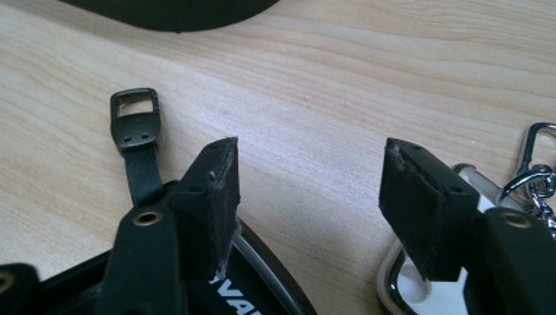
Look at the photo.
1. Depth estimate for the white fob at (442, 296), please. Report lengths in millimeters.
109 mm
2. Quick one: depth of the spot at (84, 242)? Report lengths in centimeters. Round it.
13 cm
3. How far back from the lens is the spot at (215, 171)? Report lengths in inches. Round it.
3 in
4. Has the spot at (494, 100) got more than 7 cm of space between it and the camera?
Yep
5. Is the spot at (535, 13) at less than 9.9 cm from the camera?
Nope
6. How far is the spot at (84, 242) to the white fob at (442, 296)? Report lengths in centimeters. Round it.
14 cm
